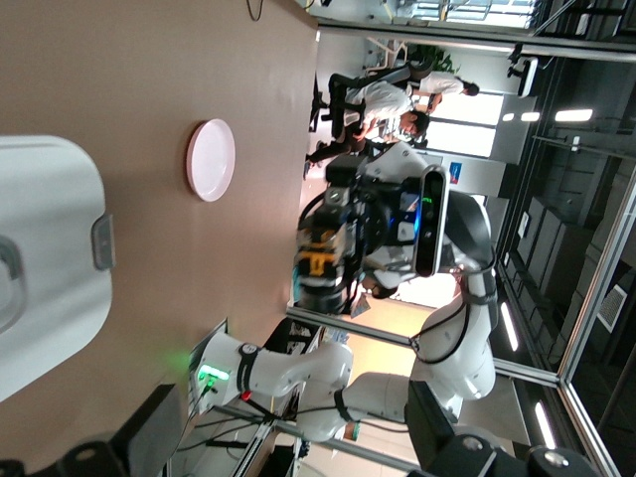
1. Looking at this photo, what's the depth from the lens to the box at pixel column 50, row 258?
370 millimetres
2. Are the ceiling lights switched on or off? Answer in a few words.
Switched on
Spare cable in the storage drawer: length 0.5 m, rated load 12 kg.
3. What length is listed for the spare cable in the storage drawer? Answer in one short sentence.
The spare cable is listed as 0.5 m long.
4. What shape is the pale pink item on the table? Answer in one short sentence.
The pale pink item is round.
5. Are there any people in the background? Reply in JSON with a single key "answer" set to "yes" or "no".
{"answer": "yes"}
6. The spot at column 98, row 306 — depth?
442 millimetres
